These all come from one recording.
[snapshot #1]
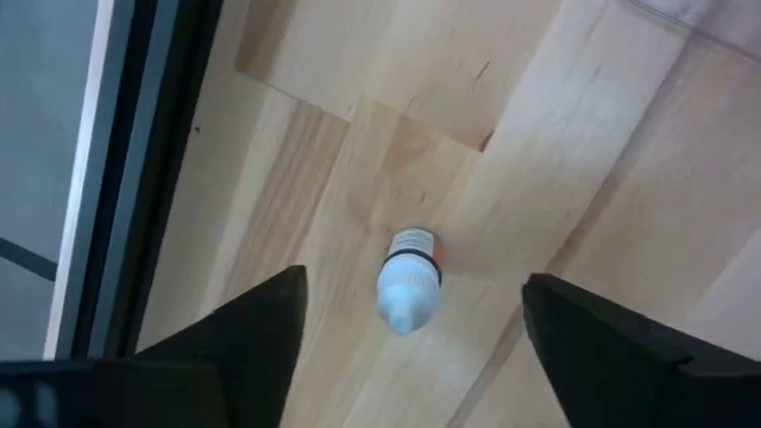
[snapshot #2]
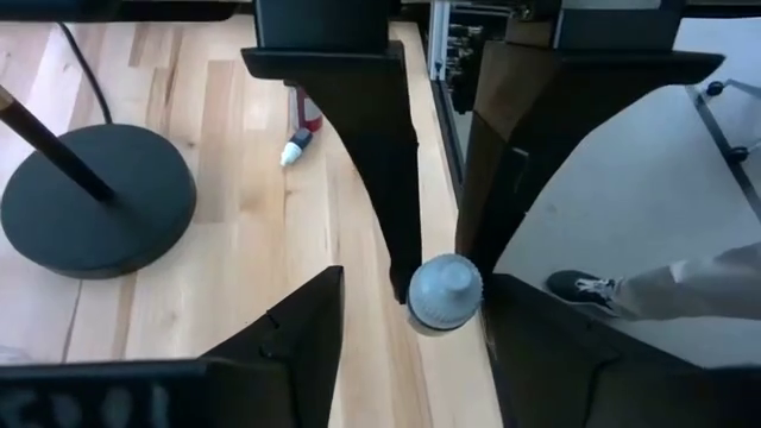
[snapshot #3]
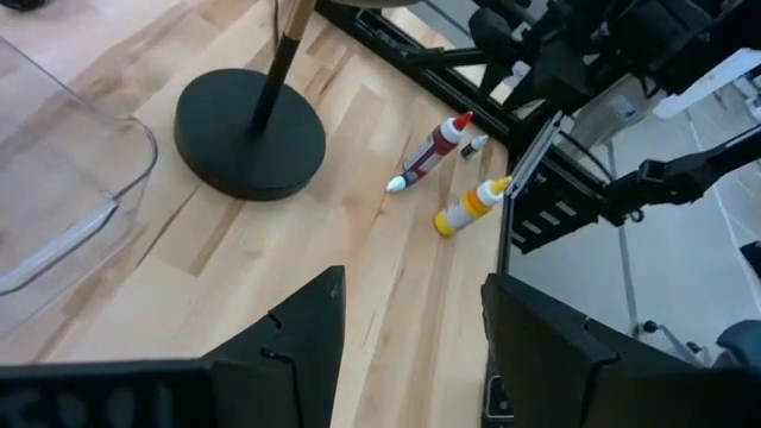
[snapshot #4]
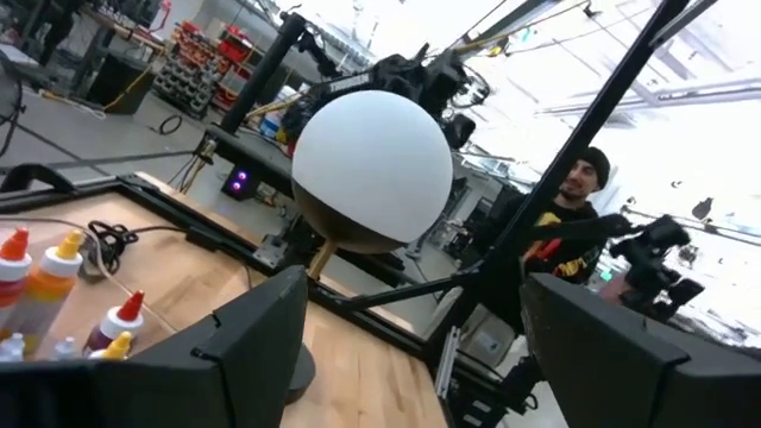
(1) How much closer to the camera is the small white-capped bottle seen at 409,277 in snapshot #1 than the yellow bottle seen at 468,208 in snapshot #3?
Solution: 351 mm
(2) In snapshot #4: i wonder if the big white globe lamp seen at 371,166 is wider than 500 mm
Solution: nope
